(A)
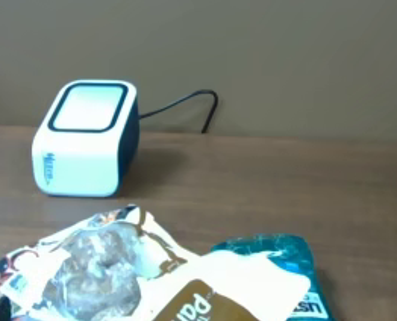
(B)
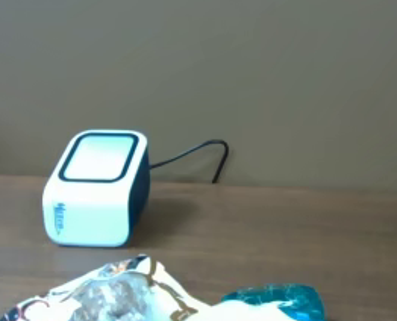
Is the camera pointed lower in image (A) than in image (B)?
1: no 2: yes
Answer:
2
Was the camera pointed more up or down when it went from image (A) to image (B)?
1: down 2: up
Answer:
2
